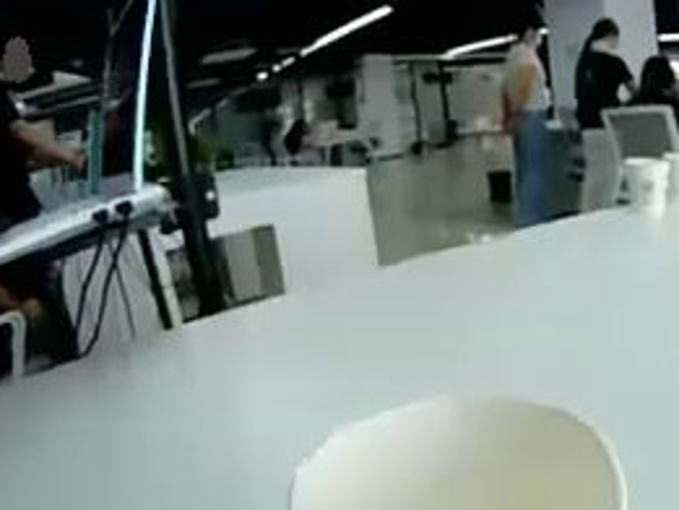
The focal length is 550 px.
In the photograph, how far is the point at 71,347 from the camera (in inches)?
68.28

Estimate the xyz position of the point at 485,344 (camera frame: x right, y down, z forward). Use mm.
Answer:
(111, 69, 407)

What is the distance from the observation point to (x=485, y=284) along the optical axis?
55.0cm

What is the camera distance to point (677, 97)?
231.9 centimetres

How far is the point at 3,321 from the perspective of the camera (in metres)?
1.46

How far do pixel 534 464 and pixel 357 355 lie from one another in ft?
1.09

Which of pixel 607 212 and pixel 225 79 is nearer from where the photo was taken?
pixel 607 212

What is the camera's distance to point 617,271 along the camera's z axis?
1.702 ft

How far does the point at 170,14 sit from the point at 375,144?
5017 mm

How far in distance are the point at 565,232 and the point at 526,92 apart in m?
3.07

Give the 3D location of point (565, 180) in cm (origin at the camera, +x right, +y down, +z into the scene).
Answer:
(154.9, -54.4, 357.6)

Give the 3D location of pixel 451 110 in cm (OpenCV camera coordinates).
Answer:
(109.5, -149.6, 542.9)

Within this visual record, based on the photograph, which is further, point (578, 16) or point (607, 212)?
point (578, 16)

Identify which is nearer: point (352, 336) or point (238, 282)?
point (352, 336)

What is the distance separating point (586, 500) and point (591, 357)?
29.5 cm

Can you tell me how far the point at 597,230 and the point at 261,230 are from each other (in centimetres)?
144.2

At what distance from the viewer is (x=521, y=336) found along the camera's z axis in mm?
407

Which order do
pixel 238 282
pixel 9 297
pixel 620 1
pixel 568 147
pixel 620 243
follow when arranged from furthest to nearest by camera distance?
pixel 620 1 → pixel 568 147 → pixel 238 282 → pixel 9 297 → pixel 620 243

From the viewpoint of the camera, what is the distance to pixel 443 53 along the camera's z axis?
5445 mm

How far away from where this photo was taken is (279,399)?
1.252 feet

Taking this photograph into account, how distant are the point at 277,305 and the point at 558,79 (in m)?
5.51

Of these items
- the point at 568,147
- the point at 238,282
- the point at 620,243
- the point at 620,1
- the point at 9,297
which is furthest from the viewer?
the point at 620,1

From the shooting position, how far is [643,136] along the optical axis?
7.836ft
